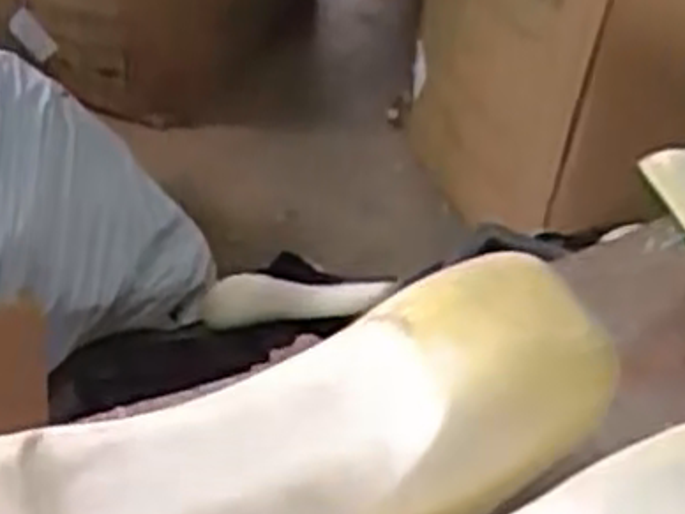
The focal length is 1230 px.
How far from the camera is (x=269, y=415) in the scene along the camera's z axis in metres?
0.834

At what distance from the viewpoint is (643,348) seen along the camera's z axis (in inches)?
41.39

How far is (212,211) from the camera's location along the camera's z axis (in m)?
1.929

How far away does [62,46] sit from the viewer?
2.125m

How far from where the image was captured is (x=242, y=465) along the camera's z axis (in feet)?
2.649

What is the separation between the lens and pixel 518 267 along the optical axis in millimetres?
846

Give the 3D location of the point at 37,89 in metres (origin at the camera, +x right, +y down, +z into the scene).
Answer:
(-0.404, -0.220, 1.626)

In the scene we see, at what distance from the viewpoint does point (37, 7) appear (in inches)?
81.56

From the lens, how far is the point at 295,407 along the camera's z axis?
0.839m

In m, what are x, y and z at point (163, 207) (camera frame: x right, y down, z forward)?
(-0.240, -0.065, 1.639)

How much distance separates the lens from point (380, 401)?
82.6 cm

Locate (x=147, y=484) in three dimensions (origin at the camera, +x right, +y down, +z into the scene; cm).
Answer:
(-13.0, 15.1, 79.9)
